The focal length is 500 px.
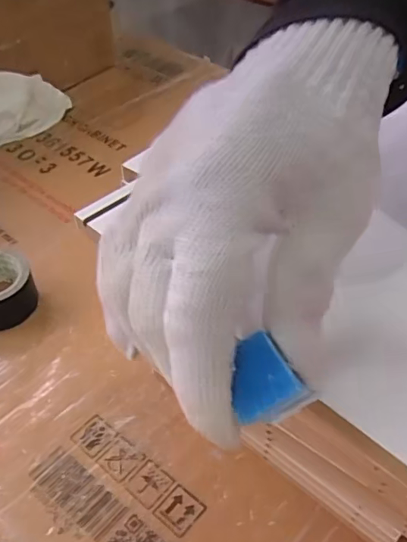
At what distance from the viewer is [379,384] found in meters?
0.198

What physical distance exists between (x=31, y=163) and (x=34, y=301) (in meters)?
0.308

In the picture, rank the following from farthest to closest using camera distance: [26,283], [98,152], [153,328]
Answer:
[98,152] > [26,283] > [153,328]

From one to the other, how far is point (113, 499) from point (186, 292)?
363 millimetres

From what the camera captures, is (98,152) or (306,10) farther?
(98,152)

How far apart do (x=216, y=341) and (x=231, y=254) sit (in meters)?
0.027

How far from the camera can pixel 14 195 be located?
760 mm

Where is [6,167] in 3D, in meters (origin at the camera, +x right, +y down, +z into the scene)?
(-0.310, -0.157, 0.794)

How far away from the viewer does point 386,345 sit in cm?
21.3

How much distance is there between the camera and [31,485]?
1.465 feet

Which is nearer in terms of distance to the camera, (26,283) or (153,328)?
(153,328)

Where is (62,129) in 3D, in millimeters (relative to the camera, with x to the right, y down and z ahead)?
(-241, -235, 873)

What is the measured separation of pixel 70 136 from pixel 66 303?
0.369m

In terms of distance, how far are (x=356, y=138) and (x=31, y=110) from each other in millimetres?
808

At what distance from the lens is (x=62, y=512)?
16.84 inches

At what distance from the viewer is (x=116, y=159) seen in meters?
0.839

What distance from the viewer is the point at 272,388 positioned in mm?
159

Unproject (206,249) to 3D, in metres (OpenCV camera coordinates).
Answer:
(0.001, -0.006, 0.151)

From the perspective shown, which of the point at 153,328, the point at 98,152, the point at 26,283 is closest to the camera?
the point at 153,328

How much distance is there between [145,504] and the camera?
0.437m

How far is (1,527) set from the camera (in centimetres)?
41.6
